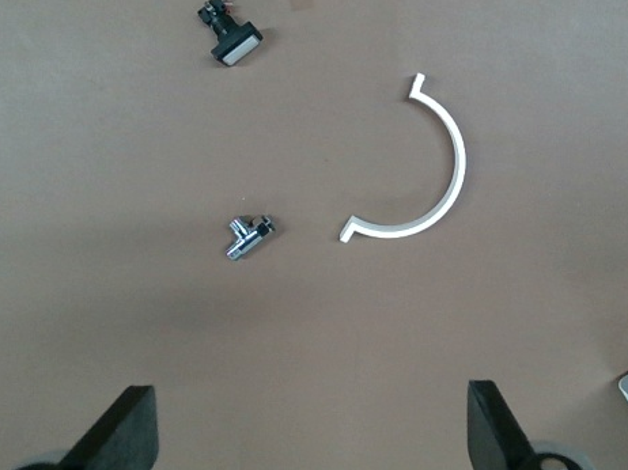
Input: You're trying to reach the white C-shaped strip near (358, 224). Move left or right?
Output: Right.
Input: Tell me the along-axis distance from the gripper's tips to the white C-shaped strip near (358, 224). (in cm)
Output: About 40.3 centimeters.
